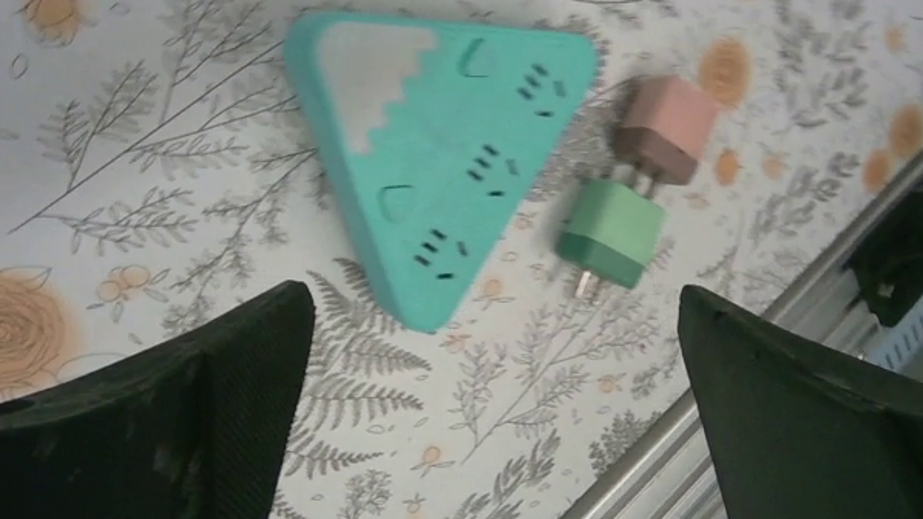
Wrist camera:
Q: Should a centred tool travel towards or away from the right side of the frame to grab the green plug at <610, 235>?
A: towards
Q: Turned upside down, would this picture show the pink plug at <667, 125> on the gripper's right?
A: no
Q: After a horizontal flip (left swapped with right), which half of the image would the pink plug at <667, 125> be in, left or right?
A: left
